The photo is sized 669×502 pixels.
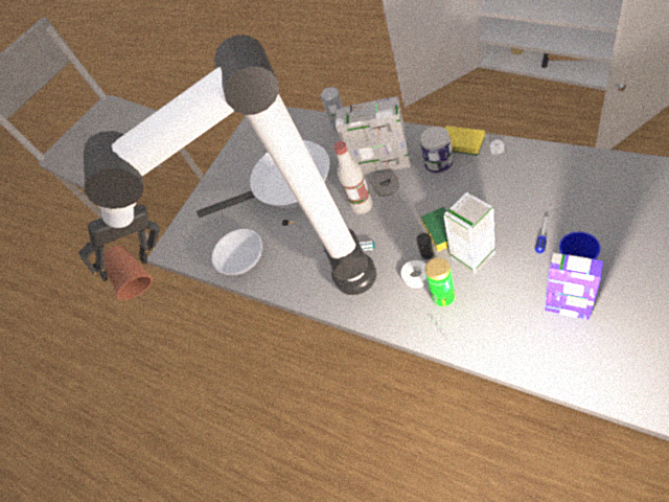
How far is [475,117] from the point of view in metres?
2.316

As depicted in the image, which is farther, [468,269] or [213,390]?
[213,390]

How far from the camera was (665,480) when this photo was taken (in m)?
1.420

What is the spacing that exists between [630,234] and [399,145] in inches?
22.99

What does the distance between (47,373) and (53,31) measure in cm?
137.7

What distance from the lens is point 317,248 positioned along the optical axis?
4.557 feet

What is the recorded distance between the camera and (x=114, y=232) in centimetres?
91.3

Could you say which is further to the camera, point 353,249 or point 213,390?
point 213,390

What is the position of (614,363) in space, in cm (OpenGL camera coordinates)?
(55.1, -22.1, -103.9)

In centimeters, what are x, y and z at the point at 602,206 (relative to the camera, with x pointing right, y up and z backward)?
(62.6, 10.4, -123.1)

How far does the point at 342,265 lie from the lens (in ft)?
3.862

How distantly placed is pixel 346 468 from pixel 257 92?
1279mm

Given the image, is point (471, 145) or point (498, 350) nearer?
point (498, 350)

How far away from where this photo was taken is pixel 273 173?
158.1cm

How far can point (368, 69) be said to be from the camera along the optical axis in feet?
8.829

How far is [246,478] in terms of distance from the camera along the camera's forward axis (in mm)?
1726

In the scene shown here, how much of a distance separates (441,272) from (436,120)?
143.7 centimetres
